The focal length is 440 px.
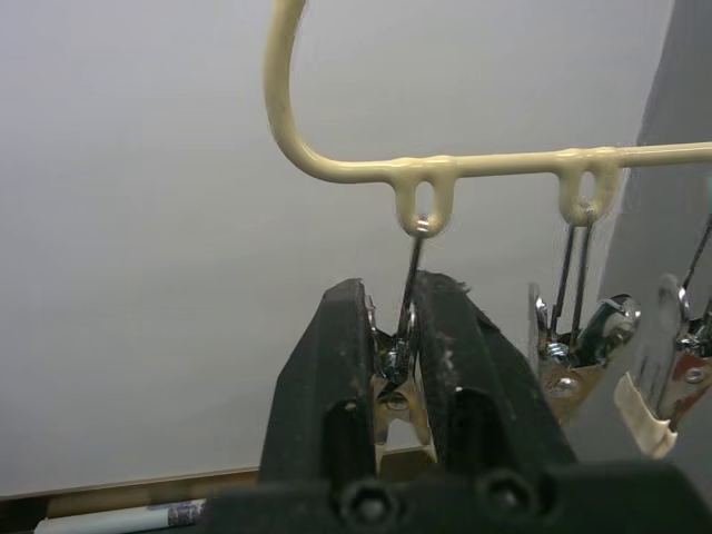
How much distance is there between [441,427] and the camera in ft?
0.23

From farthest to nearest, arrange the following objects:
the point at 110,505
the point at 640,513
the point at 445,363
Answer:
the point at 110,505 → the point at 445,363 → the point at 640,513

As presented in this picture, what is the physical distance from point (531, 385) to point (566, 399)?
7.4 centimetres

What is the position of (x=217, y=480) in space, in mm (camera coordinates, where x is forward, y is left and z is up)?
(940, 314, -474)

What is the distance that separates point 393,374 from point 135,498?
1.06 meters

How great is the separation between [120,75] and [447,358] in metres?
0.75

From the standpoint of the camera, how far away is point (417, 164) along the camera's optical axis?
0.275 feet

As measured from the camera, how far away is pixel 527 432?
2.42 inches

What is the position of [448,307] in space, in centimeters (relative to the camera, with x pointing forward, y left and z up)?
(8.4, -1.7, -0.9)

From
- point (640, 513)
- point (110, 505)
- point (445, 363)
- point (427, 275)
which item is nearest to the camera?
point (640, 513)

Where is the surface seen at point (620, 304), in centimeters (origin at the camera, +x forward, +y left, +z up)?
(12.6, -7.5, -1.2)

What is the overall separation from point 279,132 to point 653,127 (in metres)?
0.92

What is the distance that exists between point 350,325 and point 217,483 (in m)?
1.03

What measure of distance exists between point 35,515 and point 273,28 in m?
1.19

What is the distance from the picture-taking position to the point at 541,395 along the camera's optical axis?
67 millimetres

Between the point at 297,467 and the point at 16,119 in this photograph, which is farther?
the point at 16,119

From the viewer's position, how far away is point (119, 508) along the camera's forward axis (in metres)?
0.91

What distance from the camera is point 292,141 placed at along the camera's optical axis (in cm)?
8.7

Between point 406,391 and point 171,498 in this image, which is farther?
point 171,498

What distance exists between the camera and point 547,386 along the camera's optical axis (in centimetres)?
12.7

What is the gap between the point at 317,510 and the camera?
0.161ft

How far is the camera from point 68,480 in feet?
2.98
